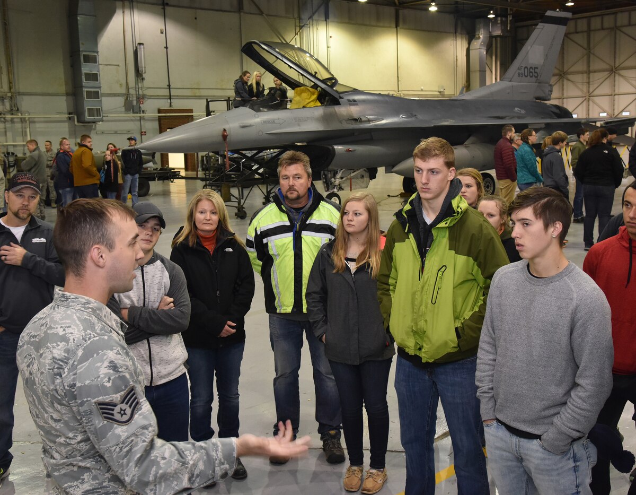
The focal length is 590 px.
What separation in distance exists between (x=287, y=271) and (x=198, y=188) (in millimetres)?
18068

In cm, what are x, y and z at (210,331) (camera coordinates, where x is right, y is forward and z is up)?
(-64, 355, -50)

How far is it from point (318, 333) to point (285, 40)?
949 inches

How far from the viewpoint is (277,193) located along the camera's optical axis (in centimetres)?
397

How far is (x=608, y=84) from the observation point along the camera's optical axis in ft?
102

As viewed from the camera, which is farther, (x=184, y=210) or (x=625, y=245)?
(x=184, y=210)

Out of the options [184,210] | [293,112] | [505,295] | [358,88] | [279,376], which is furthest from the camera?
[358,88]

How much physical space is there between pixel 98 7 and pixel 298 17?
8.65m

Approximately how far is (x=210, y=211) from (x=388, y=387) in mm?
2141

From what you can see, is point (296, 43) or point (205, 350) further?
point (296, 43)

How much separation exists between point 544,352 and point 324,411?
189cm

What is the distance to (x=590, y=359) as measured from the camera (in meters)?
2.21

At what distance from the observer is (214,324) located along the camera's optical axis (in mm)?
3520

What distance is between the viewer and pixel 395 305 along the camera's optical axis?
2979 mm

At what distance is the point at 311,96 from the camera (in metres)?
12.1

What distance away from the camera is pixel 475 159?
523 inches

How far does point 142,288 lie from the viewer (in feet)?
10.6

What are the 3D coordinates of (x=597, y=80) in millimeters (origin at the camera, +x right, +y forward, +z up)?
(14924, 31656, 8912)

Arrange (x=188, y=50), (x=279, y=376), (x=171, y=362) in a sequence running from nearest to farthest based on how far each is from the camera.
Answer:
(x=171, y=362), (x=279, y=376), (x=188, y=50)

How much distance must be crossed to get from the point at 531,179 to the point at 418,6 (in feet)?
74.5

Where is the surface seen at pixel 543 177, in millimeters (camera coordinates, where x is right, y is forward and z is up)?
(3660, 9625, 1127)

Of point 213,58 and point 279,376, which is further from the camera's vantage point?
point 213,58

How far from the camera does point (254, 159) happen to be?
13125mm
